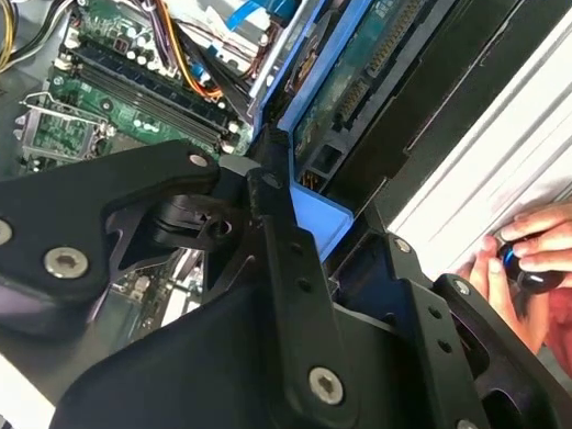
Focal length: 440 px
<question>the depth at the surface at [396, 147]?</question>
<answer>5.1in</answer>
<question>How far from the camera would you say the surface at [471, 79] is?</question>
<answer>8.2in</answer>
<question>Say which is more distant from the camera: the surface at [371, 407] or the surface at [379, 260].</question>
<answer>the surface at [379, 260]</answer>
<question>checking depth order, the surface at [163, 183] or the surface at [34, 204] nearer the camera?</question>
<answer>the surface at [34, 204]</answer>
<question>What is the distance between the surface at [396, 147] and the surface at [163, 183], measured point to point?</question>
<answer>2.7in</answer>
